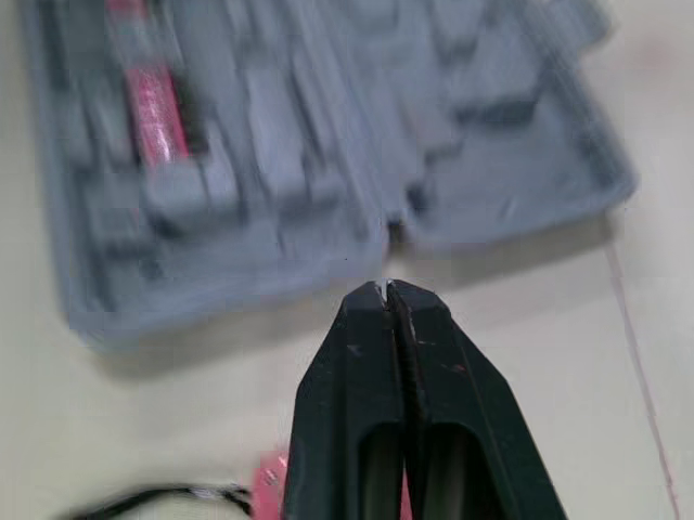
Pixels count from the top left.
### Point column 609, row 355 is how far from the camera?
Estimated at 199 mm.

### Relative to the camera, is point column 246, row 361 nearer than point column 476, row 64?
Yes

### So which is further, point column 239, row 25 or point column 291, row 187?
point column 239, row 25

